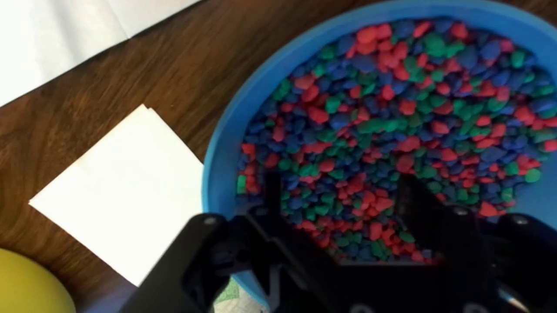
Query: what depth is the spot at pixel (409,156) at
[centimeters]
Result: Approx. 16.7 centimeters
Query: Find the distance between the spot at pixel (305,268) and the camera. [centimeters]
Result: Approx. 8.5 centimeters
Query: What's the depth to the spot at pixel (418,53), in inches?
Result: Approx. 4.8 inches
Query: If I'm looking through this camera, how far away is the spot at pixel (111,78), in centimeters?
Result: Approx. 18.3 centimeters
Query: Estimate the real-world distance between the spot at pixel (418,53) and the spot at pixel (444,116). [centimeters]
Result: Approx. 4.4 centimeters
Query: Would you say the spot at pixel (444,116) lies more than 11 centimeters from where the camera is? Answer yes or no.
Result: Yes
